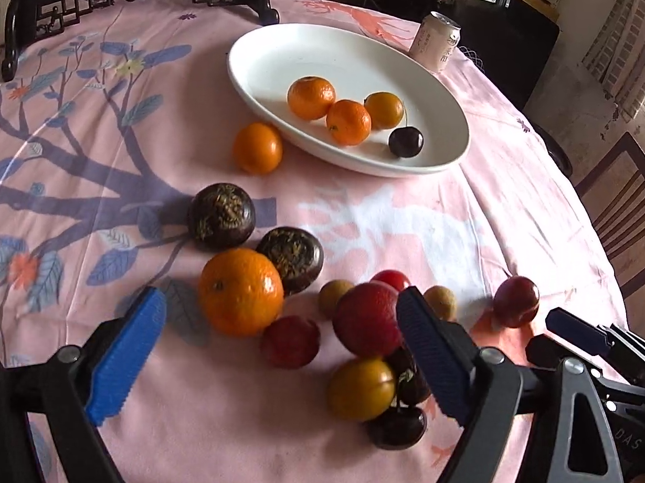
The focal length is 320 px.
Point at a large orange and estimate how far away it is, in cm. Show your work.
Position in the image: (240, 288)
Edges: (215, 255), (264, 328)
Apparent span = √((264 - 215)² + (328 - 255)²) = 88 px
Real span ≈ 4.3 cm
Distance from the camera = focal length · real span / apparent span = 320 · 4.3 / 88 = 15.6 cm
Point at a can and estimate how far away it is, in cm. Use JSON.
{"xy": [437, 36], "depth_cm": 39.3}
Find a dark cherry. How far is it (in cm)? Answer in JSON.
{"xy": [405, 141], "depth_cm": 25.5}
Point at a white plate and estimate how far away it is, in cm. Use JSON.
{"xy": [268, 58], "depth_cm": 32.5}
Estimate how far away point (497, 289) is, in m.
0.20
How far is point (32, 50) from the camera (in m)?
0.30
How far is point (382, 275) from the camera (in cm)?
17.8
